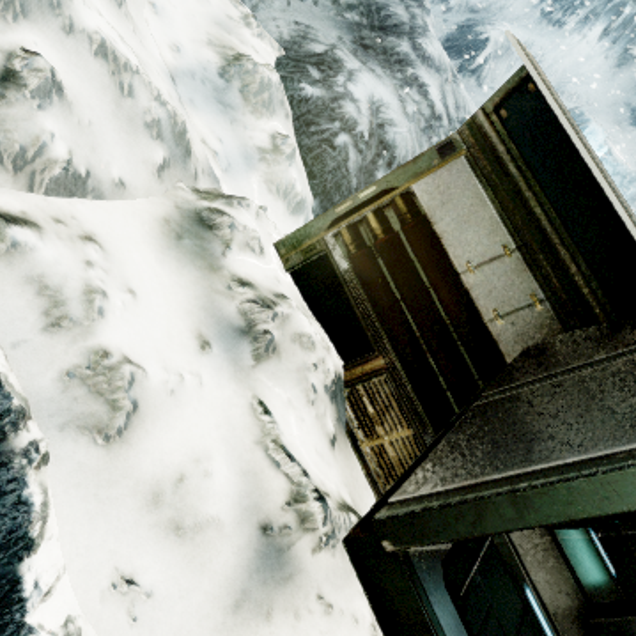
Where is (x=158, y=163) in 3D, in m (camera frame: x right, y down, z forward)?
(-1.79, -1.74, 5.97)

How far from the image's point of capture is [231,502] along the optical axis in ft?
15.4

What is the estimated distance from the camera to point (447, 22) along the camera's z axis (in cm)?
2480

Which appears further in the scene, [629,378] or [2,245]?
[2,245]

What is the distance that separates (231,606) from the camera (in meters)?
4.35

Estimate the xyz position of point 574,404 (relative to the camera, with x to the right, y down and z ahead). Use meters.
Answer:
(1.29, 0.41, 3.32)

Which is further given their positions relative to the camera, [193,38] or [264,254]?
[193,38]

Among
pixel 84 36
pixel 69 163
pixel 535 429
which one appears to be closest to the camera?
pixel 535 429

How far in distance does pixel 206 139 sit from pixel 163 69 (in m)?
1.14

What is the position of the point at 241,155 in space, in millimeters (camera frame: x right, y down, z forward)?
(-1162, -2466, 8163)

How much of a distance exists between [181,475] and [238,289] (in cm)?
214

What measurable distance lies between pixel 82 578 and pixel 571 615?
9.98ft

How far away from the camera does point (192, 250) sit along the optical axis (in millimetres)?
5798

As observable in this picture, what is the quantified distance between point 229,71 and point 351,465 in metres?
6.01

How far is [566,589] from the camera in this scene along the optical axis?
425 centimetres

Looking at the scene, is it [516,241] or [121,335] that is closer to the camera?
[121,335]

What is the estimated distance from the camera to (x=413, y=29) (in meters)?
13.6

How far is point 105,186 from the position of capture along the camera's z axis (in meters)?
5.12

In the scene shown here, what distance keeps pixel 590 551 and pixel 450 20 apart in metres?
25.2

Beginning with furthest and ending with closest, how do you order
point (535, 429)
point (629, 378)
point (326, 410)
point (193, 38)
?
point (193, 38), point (326, 410), point (629, 378), point (535, 429)

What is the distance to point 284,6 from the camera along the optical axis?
1142 centimetres

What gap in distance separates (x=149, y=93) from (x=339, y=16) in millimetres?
8306

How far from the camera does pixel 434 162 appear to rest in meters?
5.94
